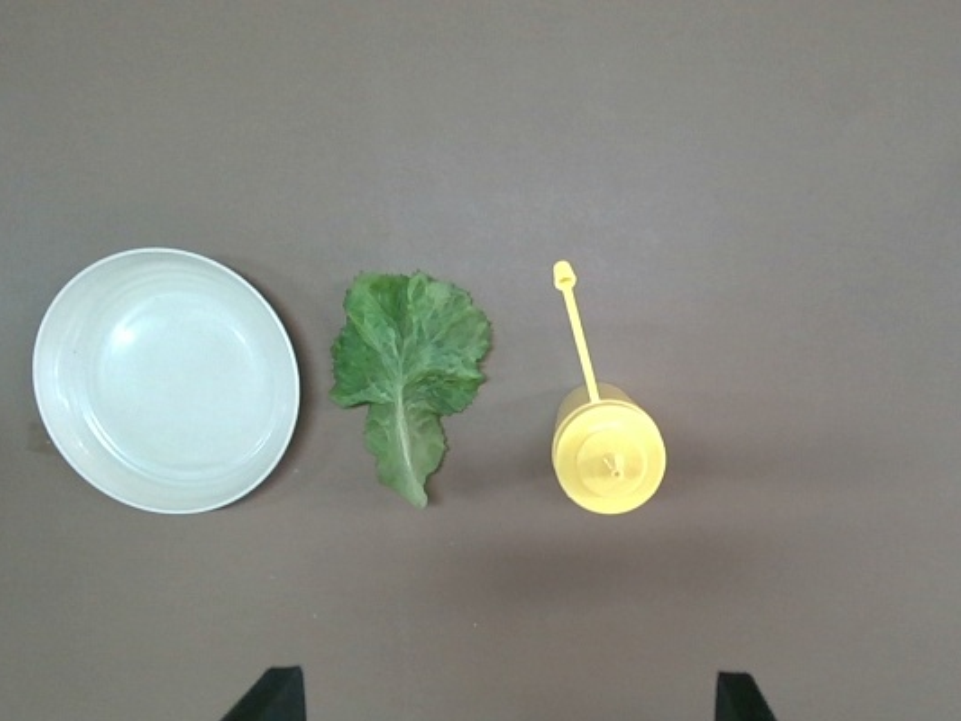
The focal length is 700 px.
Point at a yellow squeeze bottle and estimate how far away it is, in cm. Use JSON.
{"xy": [608, 455], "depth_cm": 37.3}
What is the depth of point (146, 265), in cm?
51.2
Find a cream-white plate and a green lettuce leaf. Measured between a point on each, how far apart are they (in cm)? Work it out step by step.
Cream-white plate: at (164, 361), depth ≈ 53.2 cm
Green lettuce leaf: at (411, 343), depth ≈ 52.0 cm
Difference across the image ≈ 19.3 cm
Depth difference = 53.2 − 52.0 = 1.2 cm
Distance = √(difference across the image² + depth difference²) = √(19.3² + 1.2²) = 19.3 cm
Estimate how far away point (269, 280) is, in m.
0.529
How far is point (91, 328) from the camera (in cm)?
52.2
